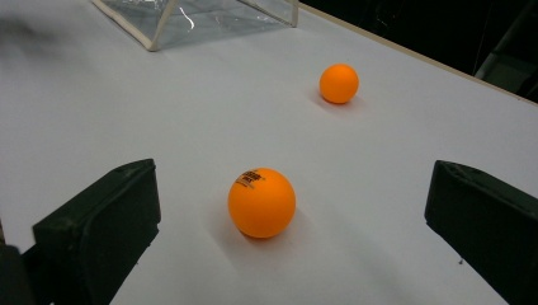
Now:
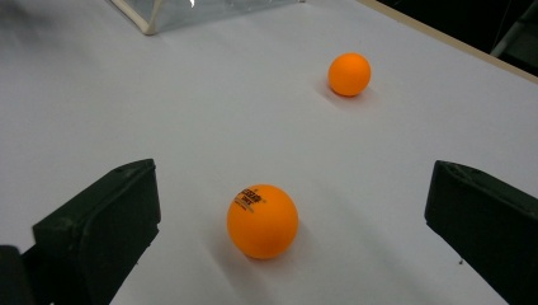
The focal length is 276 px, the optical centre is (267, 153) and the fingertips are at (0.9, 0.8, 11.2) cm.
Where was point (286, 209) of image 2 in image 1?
[284, 187]
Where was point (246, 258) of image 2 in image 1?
[246, 239]
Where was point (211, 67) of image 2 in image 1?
[209, 78]
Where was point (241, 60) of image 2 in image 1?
[238, 73]
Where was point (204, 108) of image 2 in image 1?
[203, 112]
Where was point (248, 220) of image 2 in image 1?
[248, 196]
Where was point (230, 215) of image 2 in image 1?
[231, 194]
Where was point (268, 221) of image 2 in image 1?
[267, 197]
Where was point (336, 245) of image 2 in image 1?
[332, 231]
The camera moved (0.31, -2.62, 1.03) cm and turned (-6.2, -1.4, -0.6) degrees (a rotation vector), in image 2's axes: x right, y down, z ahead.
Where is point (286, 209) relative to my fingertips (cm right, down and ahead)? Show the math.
Match in image 1: (284, 187)
Lens distortion: small
Without the rotation = (284, 187) rotated by (6.2, 1.4, 0.6) degrees = (290, 157)
Shift in y = 157 - 209 = -52 px
Pixels from centre = 157 - 153 = 4 px
Depth = (focal length * move down - pixels from centre * move ahead) / shift = (276 * (-2.62) - 4 * 1.03) / (-52) = (-723.12 - 4.12) / (-52) = -727.24 / (-52) = 14.0 cm
Right of the camera = (x - centre x) * depth / focal length = (286 - 267) * 14.0 / 276 = 1.0 cm
Down from the camera = (y - centre y) * depth / focal length = (209 - 153) * 14.0 / 276 = 2.8 cm
Offset = (right, down, depth) - fingertips = (1.0, 2.8, 14.0) - (0.9, 0.8, 11.2) = (0.1, 2.0, 2.8) cm
Would closing now pinch that exact spot? no
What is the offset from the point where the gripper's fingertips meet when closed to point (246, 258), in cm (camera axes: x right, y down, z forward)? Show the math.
Match in image 1: (246, 239)
Lens distortion: small
Without the rotation = (246, 239) rotated by (6.2, 1.4, 0.6) degrees = (253, 207)
Shift in y = 207 - 258 = -51 px
Pixels from centre = 207 - 153 = 54 px
Depth = (focal length * move down - pixels from centre * move ahead) / shift = (276 * (-2.62) - 54 * 1.03) / (-51) = (-723.12 - 55.62) / (-51) = -778.74 / (-51) = 15.3 cm
Right of the camera = (x - centre x) * depth / focal length = (246 - 267) * 15.3 / 276 = -1.2 cm
Down from the camera = (y - centre y) * depth / focal length = (258 - 153) * 15.3 / 276 = 5.8 cm
Offset = (right, down, depth) - fingertips = (-1.2, 5.8, 15.3) - (0.9, 0.8, 11.2) = (-2.1, 5.0, 4.1) cm
Would closing now pinch that exact spot? no
